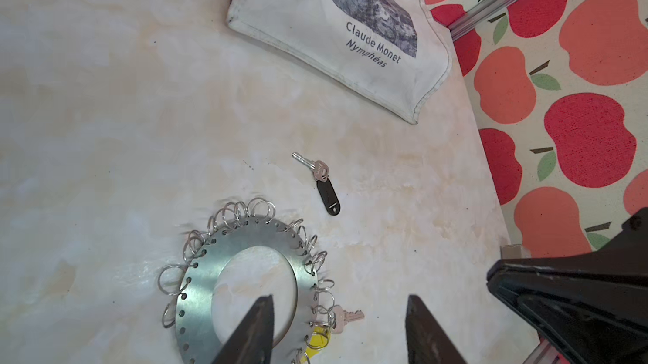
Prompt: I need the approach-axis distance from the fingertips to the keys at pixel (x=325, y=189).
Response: 24.2 centimetres.

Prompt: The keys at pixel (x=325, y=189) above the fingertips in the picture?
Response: Yes.

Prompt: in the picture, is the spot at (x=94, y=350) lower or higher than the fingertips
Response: Lower.

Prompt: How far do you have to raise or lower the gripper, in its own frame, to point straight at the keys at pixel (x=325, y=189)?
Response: Down by 12.6 centimetres.

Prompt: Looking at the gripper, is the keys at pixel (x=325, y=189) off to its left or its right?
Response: Left.

